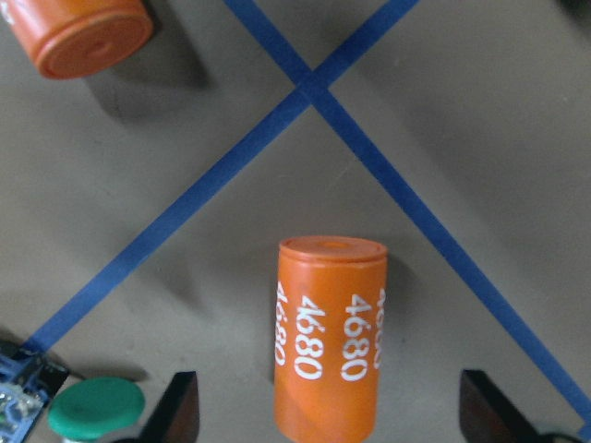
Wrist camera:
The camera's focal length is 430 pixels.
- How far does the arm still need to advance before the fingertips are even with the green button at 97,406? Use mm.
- 17 millimetres
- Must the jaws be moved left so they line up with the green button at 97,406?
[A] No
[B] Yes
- B
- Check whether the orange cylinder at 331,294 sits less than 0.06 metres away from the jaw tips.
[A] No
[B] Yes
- B
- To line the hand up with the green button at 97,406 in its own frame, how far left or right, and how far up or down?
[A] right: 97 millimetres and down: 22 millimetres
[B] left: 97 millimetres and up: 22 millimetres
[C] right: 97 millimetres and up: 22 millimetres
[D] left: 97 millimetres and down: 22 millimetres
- D
